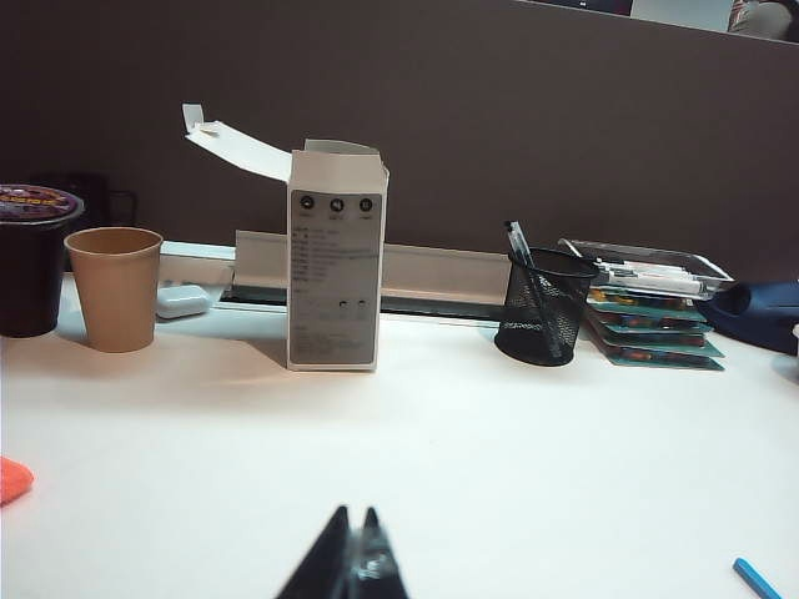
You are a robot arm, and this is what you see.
Operator: What is the distance between the camera and the paper cup at (114, 287), in centimeters?
Robot: 46.7 cm
Operator: What is the distance between the camera and the opened white carton at (333, 258), in centimeters?
Robot: 46.4 cm
Operator: If I wanted my jaws lined up with the paper cup at (114, 287), how far would I slide sideways, in centimeters?
Robot: 23.7 cm left
Operator: How far do I need to slide sideways to line up with the opened white carton at (333, 258), in centimeters?
Robot: 5.7 cm left
